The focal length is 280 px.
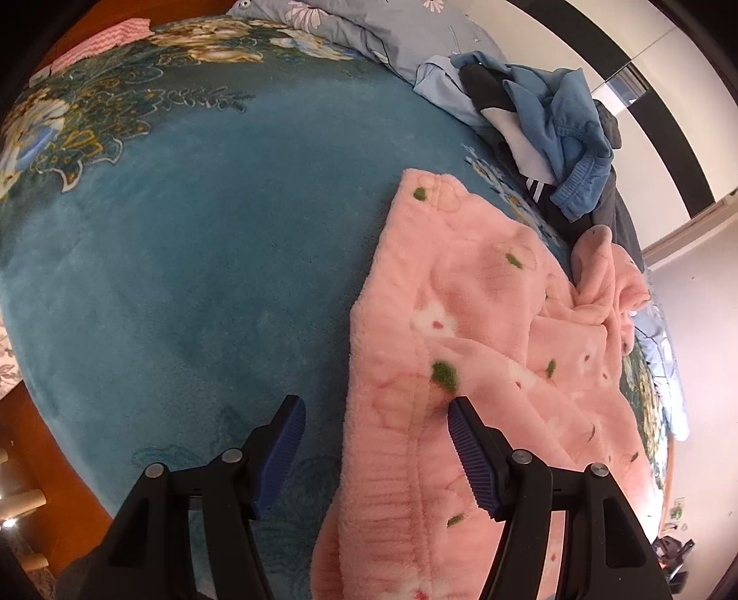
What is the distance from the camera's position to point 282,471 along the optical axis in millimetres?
80

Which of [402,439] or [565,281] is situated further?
[565,281]

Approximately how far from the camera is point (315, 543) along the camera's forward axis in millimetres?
104

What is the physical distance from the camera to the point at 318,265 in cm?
16.0

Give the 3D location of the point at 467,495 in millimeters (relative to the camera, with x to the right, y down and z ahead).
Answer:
(44, 80, 110)

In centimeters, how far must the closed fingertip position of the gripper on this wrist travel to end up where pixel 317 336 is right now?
4.3

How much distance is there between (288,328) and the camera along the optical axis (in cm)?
13.9

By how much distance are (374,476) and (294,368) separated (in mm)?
63

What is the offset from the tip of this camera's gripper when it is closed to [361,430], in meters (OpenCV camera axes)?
(-0.005, 0.009, -0.017)

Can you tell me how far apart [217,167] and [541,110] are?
43.2 centimetres

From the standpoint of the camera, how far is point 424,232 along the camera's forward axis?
7.27 inches

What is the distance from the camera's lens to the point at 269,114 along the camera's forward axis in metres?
0.19

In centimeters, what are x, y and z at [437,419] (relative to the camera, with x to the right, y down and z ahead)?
(2.9, 4.4, 12.3)

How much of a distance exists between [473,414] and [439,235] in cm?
13.5

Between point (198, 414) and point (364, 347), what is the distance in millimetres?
84

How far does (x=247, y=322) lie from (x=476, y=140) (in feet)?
1.55

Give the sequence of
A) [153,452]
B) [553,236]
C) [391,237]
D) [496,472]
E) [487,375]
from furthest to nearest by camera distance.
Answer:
[553,236], [391,237], [487,375], [153,452], [496,472]

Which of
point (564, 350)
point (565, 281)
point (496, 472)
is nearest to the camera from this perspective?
point (496, 472)

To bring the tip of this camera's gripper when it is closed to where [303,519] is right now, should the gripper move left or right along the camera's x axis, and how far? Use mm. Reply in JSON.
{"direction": "left", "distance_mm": 33}

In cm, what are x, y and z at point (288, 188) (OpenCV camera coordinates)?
(-5.8, -9.3, 17.1)

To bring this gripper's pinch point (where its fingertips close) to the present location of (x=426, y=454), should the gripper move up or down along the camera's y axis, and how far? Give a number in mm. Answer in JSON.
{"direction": "down", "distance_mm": 23}

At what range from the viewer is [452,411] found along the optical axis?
112mm

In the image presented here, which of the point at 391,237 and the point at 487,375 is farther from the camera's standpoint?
the point at 391,237

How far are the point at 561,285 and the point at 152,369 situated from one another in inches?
14.62

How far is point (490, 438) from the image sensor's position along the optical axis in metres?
0.08

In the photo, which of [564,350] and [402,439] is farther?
[564,350]

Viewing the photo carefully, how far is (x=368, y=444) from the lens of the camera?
0.364 ft
